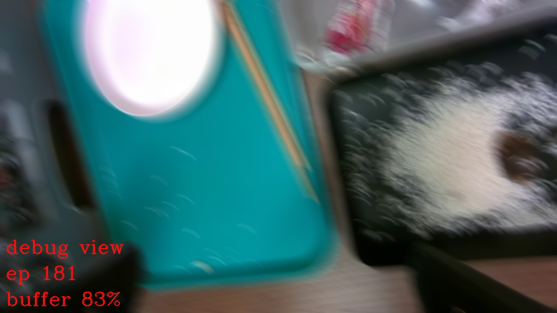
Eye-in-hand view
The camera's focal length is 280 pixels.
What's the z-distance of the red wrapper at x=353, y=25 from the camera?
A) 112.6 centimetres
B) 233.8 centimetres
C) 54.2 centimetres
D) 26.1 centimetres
D
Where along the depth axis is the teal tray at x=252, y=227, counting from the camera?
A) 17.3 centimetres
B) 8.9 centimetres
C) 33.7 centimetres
C
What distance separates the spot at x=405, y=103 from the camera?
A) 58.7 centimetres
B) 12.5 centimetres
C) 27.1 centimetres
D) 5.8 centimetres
C
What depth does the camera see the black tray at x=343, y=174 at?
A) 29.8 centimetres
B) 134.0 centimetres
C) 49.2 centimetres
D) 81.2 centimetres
A
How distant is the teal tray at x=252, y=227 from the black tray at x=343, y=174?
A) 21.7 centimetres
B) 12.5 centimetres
B
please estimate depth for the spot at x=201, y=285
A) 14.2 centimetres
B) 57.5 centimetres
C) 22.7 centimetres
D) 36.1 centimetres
D
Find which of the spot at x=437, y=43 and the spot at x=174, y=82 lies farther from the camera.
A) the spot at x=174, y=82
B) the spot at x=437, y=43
A
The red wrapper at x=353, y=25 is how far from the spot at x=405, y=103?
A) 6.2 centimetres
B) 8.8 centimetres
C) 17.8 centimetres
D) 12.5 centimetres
B
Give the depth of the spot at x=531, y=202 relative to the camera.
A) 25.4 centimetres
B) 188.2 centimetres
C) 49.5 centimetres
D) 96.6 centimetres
A
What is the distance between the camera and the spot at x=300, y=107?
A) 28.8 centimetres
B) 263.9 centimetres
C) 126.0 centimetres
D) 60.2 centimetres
A
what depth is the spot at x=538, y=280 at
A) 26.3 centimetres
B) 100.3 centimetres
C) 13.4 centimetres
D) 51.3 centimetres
A
